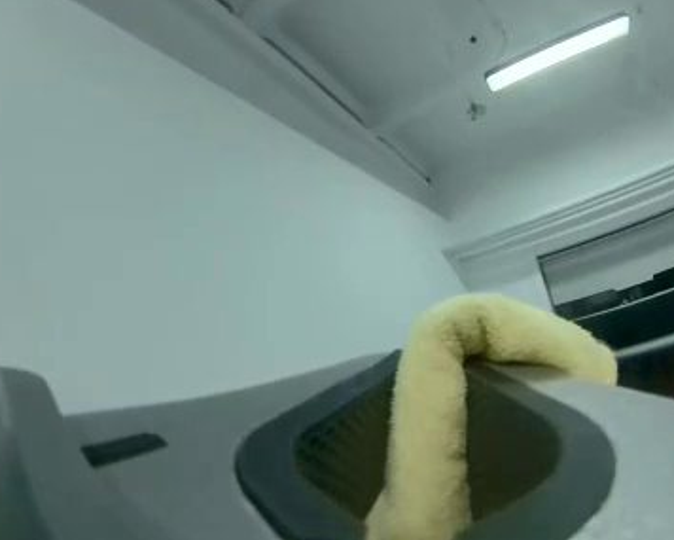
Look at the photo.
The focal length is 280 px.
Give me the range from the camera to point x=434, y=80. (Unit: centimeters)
226 centimeters
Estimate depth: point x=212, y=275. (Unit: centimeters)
115 centimeters
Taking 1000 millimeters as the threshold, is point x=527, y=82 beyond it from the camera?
yep
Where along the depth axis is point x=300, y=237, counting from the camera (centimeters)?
155 centimeters
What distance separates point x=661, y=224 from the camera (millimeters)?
1700 millimeters
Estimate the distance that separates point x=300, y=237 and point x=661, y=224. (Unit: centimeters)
349 centimeters
